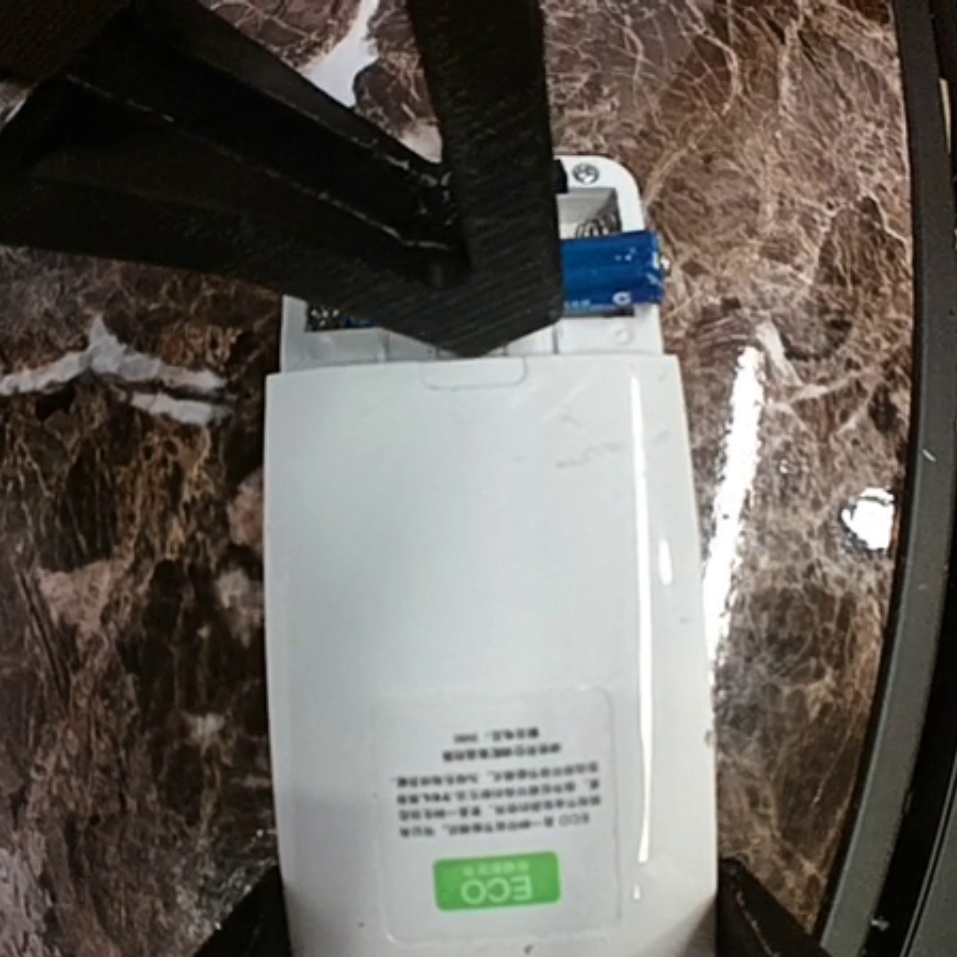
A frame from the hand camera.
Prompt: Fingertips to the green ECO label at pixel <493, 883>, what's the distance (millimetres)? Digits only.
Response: 16

